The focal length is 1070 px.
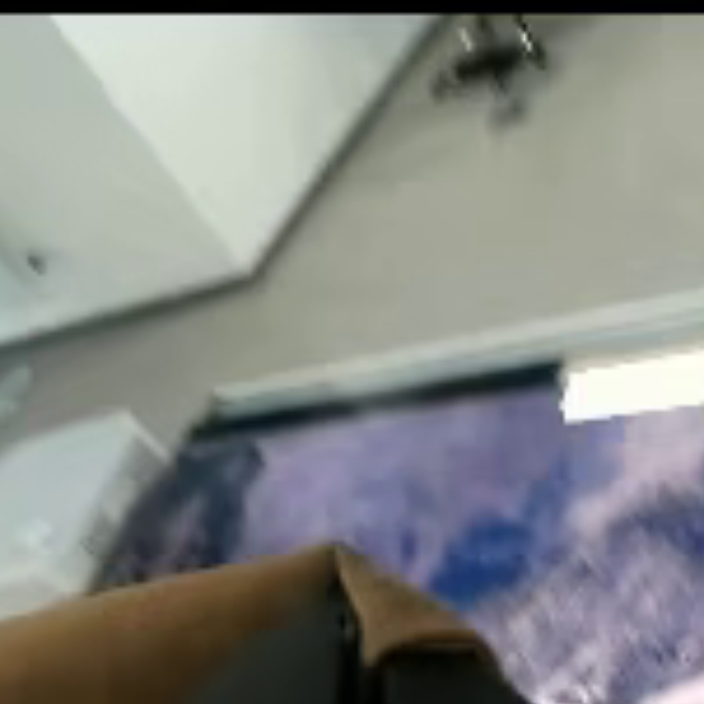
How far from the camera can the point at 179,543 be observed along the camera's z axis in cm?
132.5

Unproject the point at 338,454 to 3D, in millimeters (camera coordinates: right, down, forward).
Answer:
(-17, 125, 1293)

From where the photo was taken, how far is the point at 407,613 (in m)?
0.146

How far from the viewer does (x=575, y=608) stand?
2.949 feet

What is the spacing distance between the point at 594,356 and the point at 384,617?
3.499 ft

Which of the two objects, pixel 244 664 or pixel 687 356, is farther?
pixel 687 356

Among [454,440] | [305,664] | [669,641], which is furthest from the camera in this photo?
[454,440]

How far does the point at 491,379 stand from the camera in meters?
1.245

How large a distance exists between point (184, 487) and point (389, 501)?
377mm

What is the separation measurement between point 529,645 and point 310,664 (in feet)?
2.659

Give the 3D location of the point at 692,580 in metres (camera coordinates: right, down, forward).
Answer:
(0.277, 0.186, 0.859)

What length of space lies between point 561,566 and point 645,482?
112 mm

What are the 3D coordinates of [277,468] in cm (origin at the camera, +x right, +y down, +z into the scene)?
(-9.4, 14.7, 134.0)

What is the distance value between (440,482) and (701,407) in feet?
0.919

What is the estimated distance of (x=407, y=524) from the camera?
1.113 meters

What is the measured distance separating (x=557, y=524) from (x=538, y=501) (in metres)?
0.046

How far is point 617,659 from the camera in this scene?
83.4 cm

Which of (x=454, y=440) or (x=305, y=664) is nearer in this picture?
(x=305, y=664)

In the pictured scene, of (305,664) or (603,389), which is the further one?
(603,389)

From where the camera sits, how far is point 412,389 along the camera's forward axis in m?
1.319

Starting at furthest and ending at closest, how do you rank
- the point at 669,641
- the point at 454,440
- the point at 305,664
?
the point at 454,440 > the point at 669,641 > the point at 305,664

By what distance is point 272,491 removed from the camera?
1.306 m

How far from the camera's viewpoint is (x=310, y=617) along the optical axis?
144 millimetres
